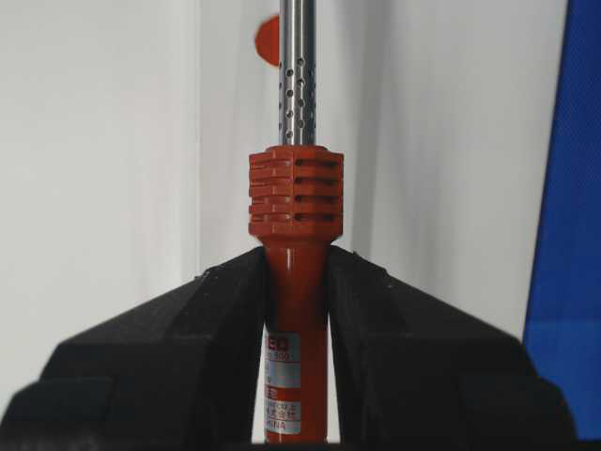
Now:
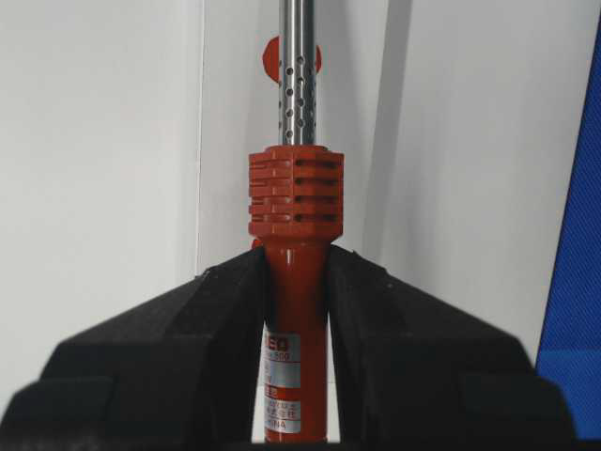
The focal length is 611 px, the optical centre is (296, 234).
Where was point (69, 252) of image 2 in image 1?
[80, 227]
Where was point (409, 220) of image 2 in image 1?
[397, 192]
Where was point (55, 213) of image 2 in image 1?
[67, 191]
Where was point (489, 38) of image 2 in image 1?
[465, 19]
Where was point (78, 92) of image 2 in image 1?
[86, 77]
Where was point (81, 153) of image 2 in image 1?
[89, 134]
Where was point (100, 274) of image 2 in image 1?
[109, 248]
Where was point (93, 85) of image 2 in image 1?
[99, 70]
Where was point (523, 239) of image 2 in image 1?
[505, 209]
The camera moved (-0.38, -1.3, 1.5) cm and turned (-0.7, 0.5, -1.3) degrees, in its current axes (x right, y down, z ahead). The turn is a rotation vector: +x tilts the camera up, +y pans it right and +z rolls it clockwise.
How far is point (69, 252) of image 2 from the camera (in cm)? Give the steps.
Match in image 1: (80, 227)
Lens distortion: small
Corrected for the turn = (80, 227) rotated by (0.7, -0.5, 1.3) degrees = (74, 215)
Disparity in y = 215 - 252 = -37 px
Pixels from centre = 215 - 234 = -19 px
Depth = (focal length * move down - pixels from centre * move ahead) / disparity = (611 * (-1.3) - (-19) * 1.5) / (-37) = (-794.3 - (-28.5)) / (-37) = -765.8 / (-37) = 20.7 cm
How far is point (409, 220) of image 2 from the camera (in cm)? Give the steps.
Match in image 1: (397, 192)
Lens distortion: small
Corrected for the turn = (397, 192) rotated by (0.7, -0.5, 1.3) degrees = (393, 187)
Disparity in y = 187 - 220 = -33 px
Pixels from centre = 187 - 234 = -47 px
Depth = (focal length * move down - pixels from centre * move ahead) / disparity = (611 * (-1.3) - (-47) * 1.5) / (-33) = (-794.3 - (-70.5)) / (-33) = -723.8 / (-33) = 21.9 cm
